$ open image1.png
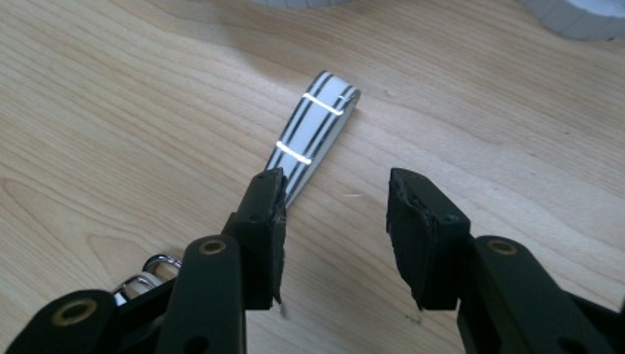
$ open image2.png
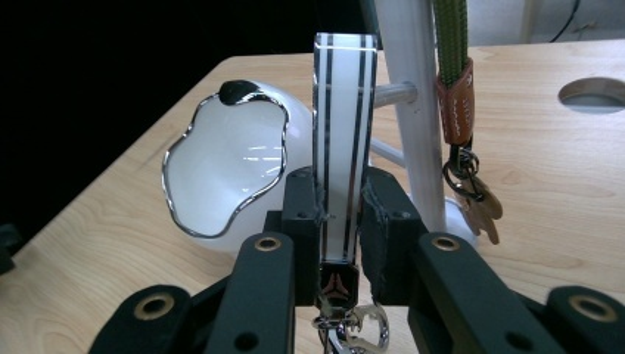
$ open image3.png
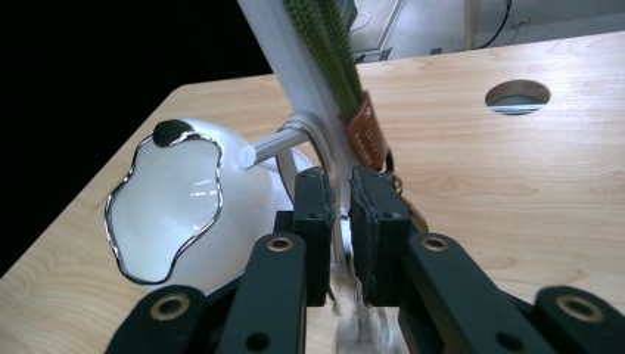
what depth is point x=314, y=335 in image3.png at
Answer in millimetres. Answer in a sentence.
Point x=314, y=335 in image3.png lies at roughly 218 millimetres from the camera.
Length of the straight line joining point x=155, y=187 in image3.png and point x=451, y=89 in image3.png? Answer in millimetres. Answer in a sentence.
Point x=155, y=187 in image3.png and point x=451, y=89 in image3.png sit about 299 millimetres from each other.
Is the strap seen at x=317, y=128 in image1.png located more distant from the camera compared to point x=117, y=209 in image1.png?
No.
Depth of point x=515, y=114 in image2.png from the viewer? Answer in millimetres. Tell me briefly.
Point x=515, y=114 in image2.png sits 282 millimetres from the camera.
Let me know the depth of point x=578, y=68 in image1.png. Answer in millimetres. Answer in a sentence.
From where the picture was taken, point x=578, y=68 in image1.png is about 134 millimetres away.
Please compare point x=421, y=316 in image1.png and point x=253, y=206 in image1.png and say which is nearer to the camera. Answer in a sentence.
The nearer to the camera, of point x=421, y=316 in image1.png and point x=253, y=206 in image1.png, is point x=253, y=206 in image1.png.
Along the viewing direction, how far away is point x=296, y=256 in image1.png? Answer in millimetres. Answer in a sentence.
The distance from the camera to point x=296, y=256 in image1.png is 141 millimetres.
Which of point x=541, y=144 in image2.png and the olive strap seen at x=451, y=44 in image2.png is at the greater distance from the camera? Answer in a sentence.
Of point x=541, y=144 in image2.png and the olive strap seen at x=451, y=44 in image2.png, the more remote from the camera is point x=541, y=144 in image2.png.
